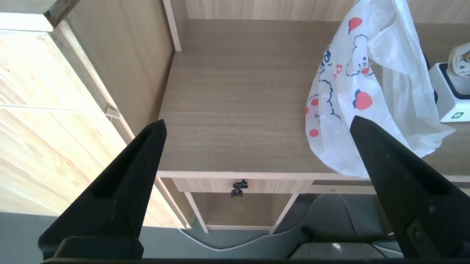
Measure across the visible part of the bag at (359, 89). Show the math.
Physical span ~ 23.7 cm
Edge pixels: (305, 109), (426, 65)
Span in the image = sqrt((426 - 305)**2 + (109 - 65)**2) = 129 px
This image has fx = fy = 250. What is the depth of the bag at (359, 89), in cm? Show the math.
Depth = focal length * physical span / span in the image = 250 * 23.7 / 129 = 45.9 cm
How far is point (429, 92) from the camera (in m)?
0.47
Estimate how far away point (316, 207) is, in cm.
111.3
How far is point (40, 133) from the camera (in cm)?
42.9
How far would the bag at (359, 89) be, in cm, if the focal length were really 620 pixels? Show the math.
Depth = focal length * physical span / span in the image = 620 * 23.7 / 129 = 113.9 cm
